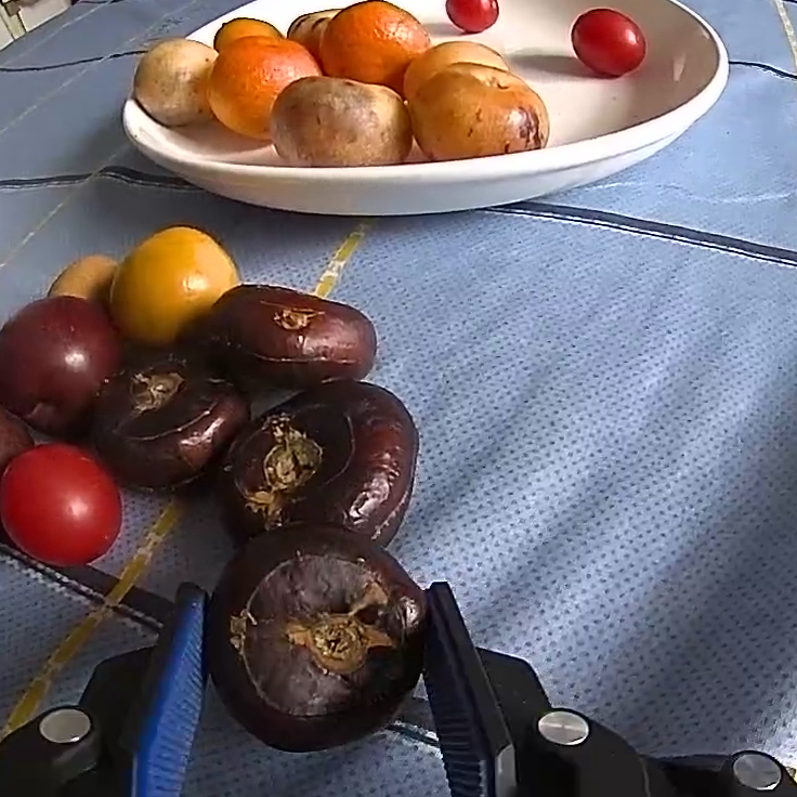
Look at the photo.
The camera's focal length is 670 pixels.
gripper aperture needed for the dark brown fruit at [310, 615]? No need to be exact. Answer: 37 millimetres
I'm trying to figure out if the dark brown fruit at [310, 615] or the round red tomato at [56, 494] is closer to the camera. Which? Answer: the dark brown fruit
Tell me the distance from the viewpoint to the white plate at [538, 49]. No need to be exact. Answer: 270 millimetres
